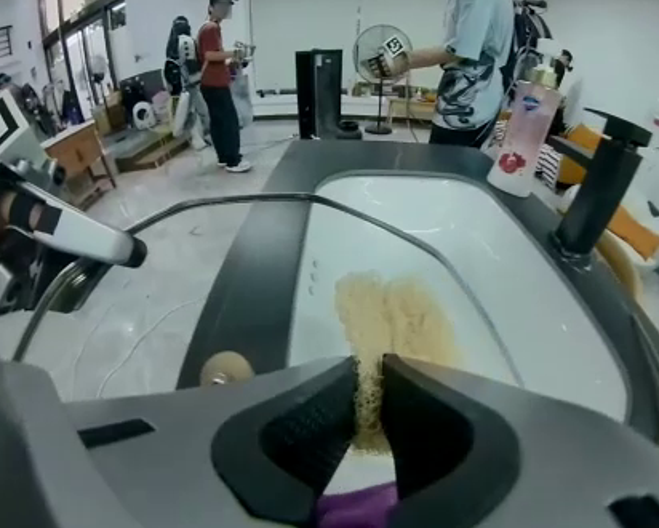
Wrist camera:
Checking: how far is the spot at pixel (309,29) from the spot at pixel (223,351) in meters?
4.55 m
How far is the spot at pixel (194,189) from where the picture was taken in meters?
2.09 m
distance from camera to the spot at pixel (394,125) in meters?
3.42 m
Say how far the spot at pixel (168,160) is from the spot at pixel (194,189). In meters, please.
1.16 m
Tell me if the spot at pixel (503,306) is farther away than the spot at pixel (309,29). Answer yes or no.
no
